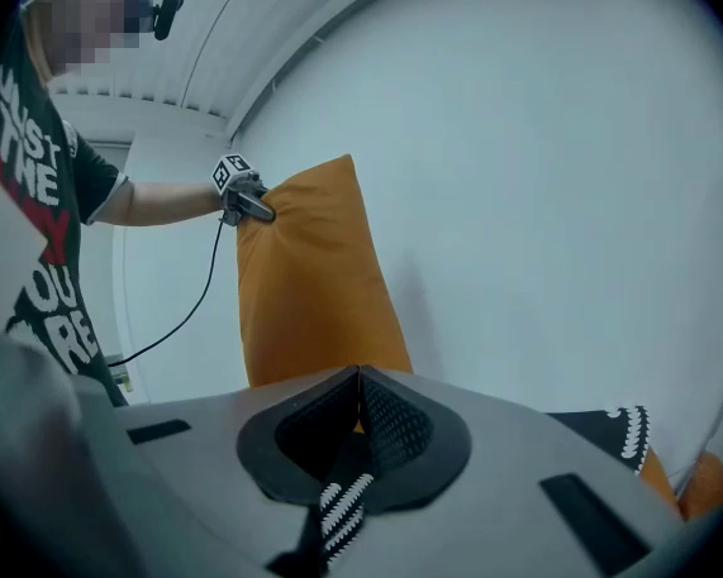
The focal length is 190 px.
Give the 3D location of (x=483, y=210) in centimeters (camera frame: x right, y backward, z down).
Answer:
(31.8, -42.6, -20.3)

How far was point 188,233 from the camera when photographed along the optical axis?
3.801 feet

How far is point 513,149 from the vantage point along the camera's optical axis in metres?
0.34

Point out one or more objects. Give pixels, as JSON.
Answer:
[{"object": "cushion", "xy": [310, 272]}]

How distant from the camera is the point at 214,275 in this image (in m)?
1.31

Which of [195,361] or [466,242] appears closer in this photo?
[466,242]

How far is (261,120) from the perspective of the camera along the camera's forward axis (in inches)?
43.38

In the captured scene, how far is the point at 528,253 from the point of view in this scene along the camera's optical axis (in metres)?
0.37

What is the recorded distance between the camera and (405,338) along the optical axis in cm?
58.7

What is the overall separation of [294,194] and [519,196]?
0.54m

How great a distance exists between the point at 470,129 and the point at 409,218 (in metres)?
0.33

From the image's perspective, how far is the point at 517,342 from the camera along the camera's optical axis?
1.306 ft

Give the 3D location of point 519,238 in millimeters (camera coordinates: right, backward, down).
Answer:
(388, -379, -120)

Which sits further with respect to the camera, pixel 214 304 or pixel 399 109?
pixel 214 304

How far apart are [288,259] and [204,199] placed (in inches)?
12.02

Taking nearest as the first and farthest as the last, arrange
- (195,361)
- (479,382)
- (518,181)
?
(518,181), (479,382), (195,361)

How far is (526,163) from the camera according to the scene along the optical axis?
0.33m

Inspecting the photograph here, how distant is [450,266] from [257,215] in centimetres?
49.9
